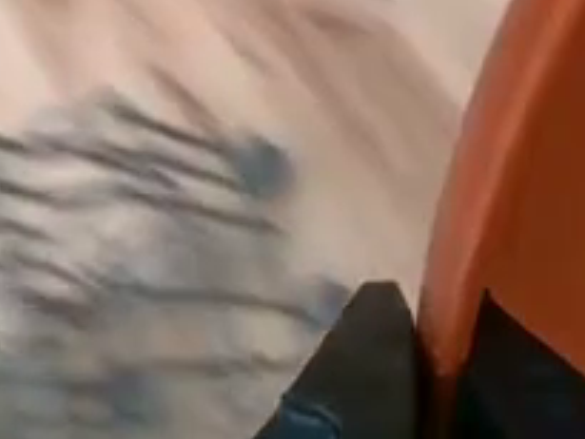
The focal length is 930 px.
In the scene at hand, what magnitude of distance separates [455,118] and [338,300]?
3.83 inches

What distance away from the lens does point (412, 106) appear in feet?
1.345

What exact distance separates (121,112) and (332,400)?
426mm

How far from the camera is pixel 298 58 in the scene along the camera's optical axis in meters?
0.438

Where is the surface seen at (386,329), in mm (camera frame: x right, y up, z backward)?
(9, -11, -92)

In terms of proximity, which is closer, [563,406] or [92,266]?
[563,406]

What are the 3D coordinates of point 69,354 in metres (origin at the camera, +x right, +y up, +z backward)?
(-0.114, -0.069, -0.488)

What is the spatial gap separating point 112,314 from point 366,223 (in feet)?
0.477

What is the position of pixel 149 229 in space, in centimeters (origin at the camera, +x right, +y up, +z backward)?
(-7.1, -0.5, -47.1)

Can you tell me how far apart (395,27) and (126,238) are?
0.173 meters

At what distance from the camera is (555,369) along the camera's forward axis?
8.1 centimetres

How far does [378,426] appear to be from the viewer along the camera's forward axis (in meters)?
0.070

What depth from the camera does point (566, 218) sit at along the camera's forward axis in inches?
4.21

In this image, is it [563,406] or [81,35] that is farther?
[81,35]

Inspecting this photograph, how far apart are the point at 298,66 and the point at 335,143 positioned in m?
0.043

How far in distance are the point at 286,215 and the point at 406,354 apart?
0.352m

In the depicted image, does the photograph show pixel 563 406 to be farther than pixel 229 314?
No

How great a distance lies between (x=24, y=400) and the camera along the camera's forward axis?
49.9cm

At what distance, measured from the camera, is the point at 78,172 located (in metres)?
0.494

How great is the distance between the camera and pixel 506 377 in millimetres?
80

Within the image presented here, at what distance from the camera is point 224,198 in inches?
17.77
